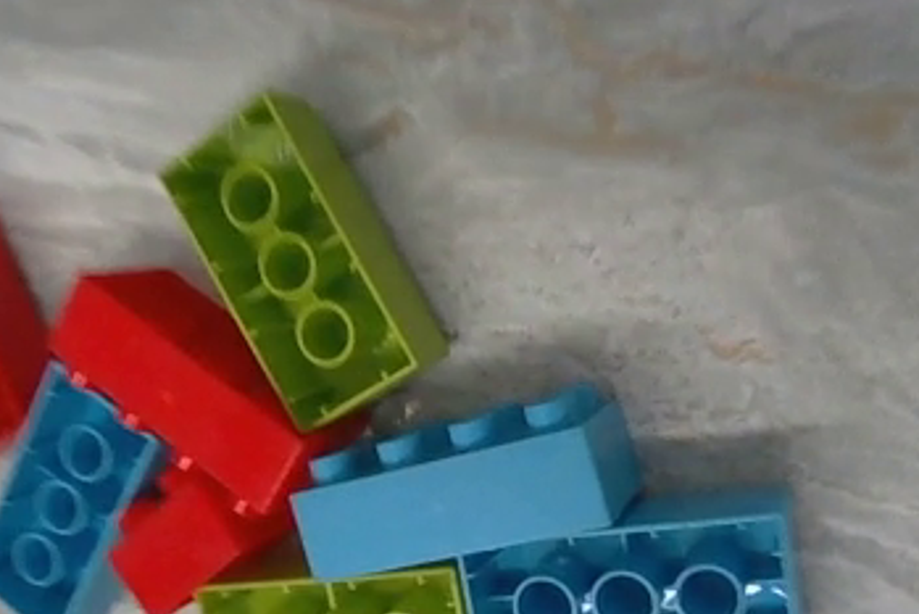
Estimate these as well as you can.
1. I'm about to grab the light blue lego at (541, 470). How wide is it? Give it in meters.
Around 0.024 meters across.
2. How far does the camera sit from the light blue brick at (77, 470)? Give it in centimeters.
Approximately 23.8 centimeters.
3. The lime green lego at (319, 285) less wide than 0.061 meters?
Yep
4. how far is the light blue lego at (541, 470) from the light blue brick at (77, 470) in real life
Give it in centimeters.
Roughly 11.4 centimeters in a straight line.
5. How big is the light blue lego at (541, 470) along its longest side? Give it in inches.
Approximately 2.7 inches.
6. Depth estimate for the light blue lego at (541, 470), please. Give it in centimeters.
Somewhere near 18.8 centimeters.
